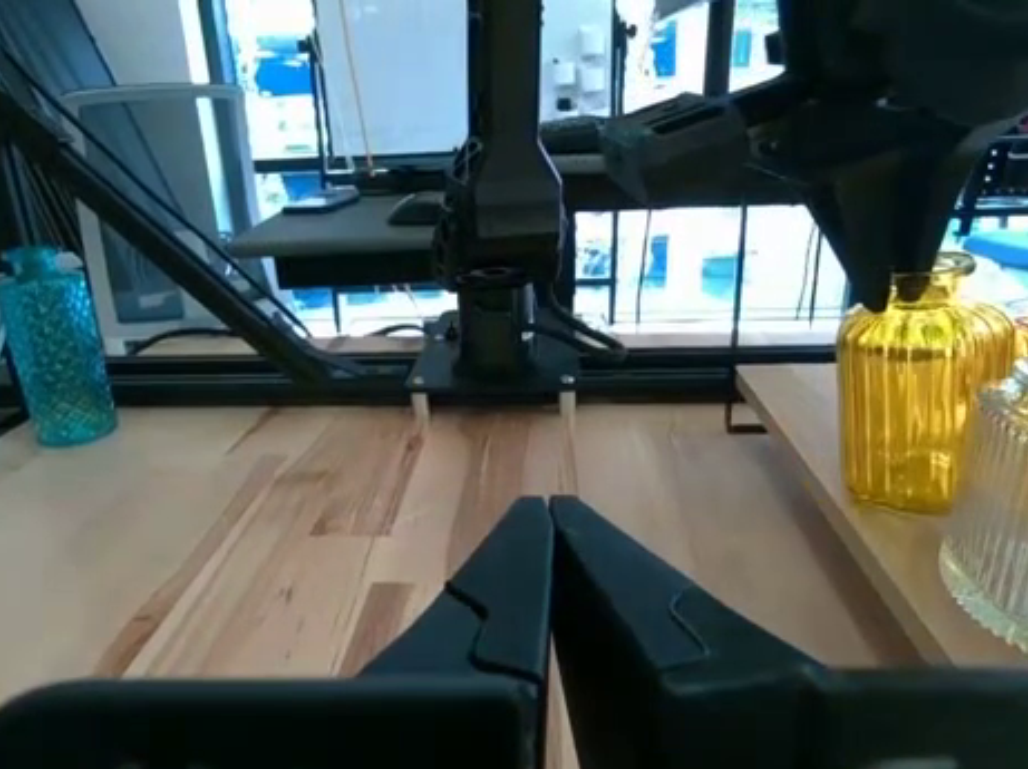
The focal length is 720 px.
Please report the distance between the lens and the teal-blue vase at (47, 304). In meters, please.
=> 0.485 meters
Determine the length of the teal-blue vase at (47, 304). In meters, please.
=> 0.137 meters
